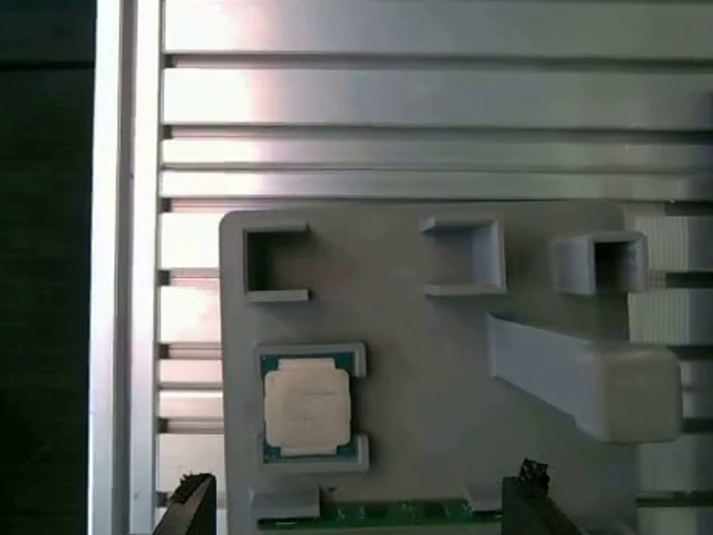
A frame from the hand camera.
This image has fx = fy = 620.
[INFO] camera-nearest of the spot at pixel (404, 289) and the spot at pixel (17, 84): the spot at pixel (404, 289)
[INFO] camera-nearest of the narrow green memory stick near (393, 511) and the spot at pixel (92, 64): the narrow green memory stick near (393, 511)
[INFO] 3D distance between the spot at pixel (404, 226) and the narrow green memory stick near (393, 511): 148 mm
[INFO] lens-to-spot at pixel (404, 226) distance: 331 mm
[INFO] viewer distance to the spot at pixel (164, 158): 331 mm
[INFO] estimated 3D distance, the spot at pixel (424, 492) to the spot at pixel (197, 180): 208 mm
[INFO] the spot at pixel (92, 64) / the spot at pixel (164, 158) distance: 969 mm
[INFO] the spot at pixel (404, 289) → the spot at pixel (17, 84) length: 1119 mm
